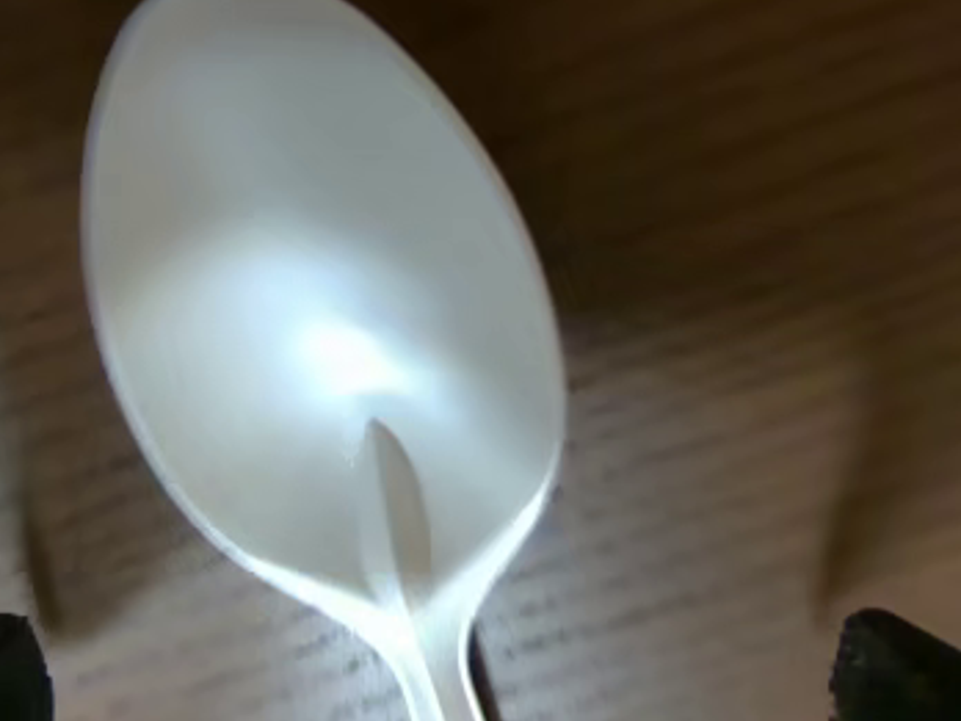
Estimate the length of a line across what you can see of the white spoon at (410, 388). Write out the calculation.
Actual span ≈ 4.0 cm
Edges: (175, 497), (554, 323)
Apparent span = sqrt((554 - 175)^2 + (497 - 323)^2) = 417 px
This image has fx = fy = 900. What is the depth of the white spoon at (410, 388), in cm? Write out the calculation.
Depth = focal length * actual span / apparent span = 900 * 4.0 / 417 = 8.6 cm
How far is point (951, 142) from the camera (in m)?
0.080
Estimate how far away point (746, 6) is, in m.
0.075
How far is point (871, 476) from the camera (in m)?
0.095
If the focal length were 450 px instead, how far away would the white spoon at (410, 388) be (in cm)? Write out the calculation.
Depth = focal length * actual span / apparent span = 450 * 4.0 / 417 = 4.3 cm
